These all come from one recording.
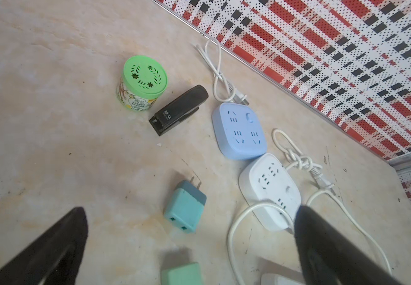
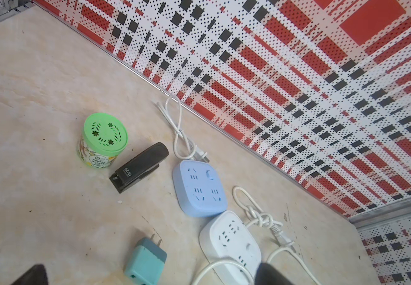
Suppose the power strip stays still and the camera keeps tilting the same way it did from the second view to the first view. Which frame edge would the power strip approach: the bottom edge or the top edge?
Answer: the top edge
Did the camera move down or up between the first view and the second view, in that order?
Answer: up
